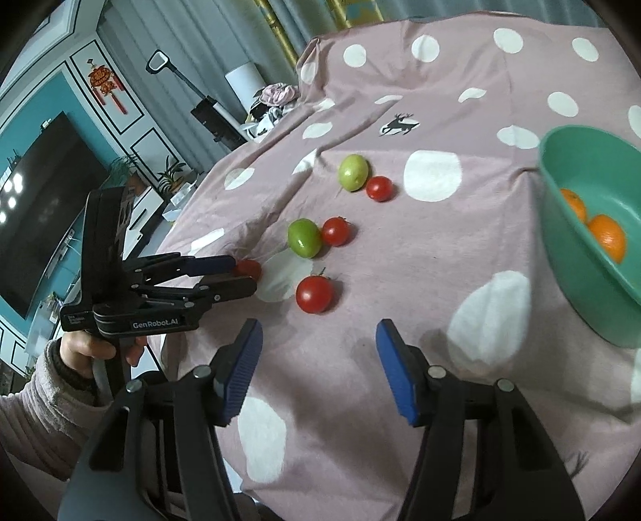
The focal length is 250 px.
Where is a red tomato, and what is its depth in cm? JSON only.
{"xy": [315, 293], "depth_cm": 19.0}
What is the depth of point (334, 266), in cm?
23.0
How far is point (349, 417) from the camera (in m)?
0.129
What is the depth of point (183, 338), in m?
0.217
